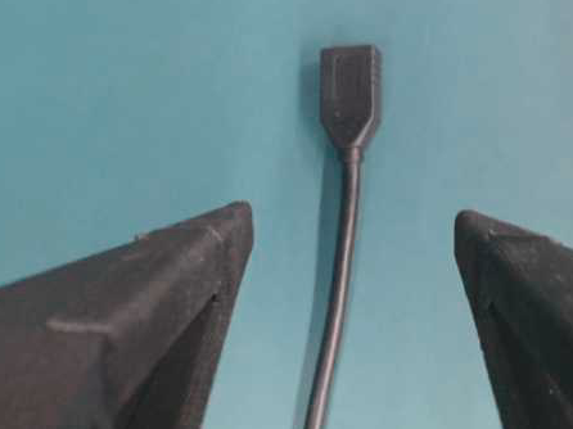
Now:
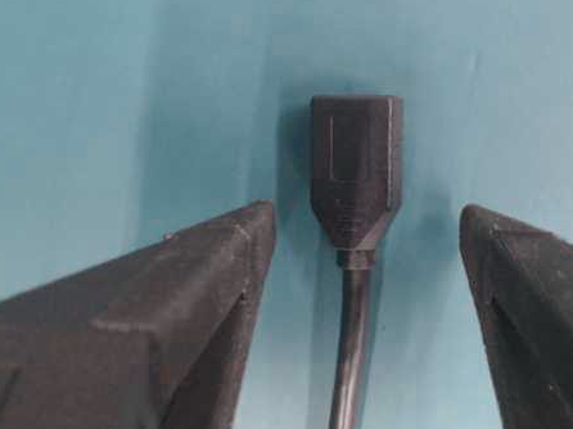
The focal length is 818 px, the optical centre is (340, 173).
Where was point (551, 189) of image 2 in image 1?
[502, 117]
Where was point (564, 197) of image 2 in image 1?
[512, 123]
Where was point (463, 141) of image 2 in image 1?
[437, 83]
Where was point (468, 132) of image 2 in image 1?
[440, 77]
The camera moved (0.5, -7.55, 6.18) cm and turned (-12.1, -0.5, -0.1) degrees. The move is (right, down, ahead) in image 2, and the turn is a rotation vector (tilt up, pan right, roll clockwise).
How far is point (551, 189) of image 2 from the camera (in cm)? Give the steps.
Match in image 1: (502, 117)
Lens distortion: small
Without the rotation = (502, 117) rotated by (12.1, 0.5, 0.1) degrees = (516, -62)
Disparity in y = -62 - 189 = -251 px
Pixels from centre = -62 - 173 = -235 px
Depth = (focal length * move down - pixels from centre * move ahead) / disparity = (818 * (-7.55) - (-235) * 6.18) / (-251) = (-6175.9 - (-1452.3)) / (-251) = -4723.6 / (-251) = 18.8 cm
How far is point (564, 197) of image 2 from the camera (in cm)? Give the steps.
Match in image 1: (512, 123)
Lens distortion: small
Without the rotation = (512, 123) rotated by (12.1, 0.5, 0.1) degrees = (526, -55)
Disparity in y = -55 - 197 = -252 px
Pixels from centre = -55 - 173 = -228 px
Depth = (focal length * move down - pixels from centre * move ahead) / disparity = (818 * (-7.55) - (-228) * 6.18) / (-252) = (-6175.9 - (-1409.04)) / (-252) = -4766.86 / (-252) = 18.9 cm
